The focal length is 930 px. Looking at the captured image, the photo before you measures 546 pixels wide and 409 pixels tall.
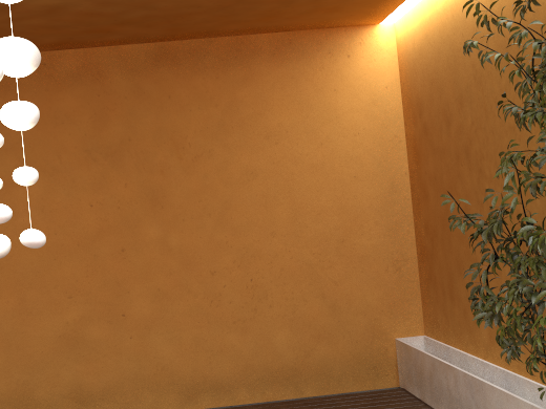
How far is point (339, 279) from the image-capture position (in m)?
7.68

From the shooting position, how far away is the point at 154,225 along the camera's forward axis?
7.50m

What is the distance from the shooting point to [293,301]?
25.0 feet

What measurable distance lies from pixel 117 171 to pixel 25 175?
185 inches

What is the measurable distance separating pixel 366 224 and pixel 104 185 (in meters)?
2.17

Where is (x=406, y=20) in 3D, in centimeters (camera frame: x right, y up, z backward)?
(105, 145, -742)

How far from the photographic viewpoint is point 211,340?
24.7 ft

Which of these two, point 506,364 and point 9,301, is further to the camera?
point 9,301

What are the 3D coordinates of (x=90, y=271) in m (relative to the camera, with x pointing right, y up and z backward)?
(-1.47, -0.54, -7.43)

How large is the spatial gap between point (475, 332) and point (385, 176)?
5.70ft

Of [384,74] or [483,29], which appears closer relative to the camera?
[483,29]

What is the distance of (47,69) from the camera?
7.42 meters

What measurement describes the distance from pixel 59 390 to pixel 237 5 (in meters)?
3.35

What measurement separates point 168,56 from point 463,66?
8.20 ft

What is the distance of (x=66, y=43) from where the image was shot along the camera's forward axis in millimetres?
7194

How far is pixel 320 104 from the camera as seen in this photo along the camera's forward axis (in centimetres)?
769

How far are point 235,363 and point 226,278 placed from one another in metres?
0.70

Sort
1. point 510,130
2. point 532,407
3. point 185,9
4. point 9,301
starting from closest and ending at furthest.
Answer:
point 532,407 → point 510,130 → point 185,9 → point 9,301

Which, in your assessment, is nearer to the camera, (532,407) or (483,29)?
(532,407)

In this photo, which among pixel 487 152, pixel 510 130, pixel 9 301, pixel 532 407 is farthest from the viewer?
pixel 9 301

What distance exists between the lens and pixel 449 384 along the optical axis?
6.34 m

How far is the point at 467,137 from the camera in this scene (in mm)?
6275

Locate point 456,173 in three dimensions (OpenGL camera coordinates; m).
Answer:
(1.28, 0.22, -6.58)
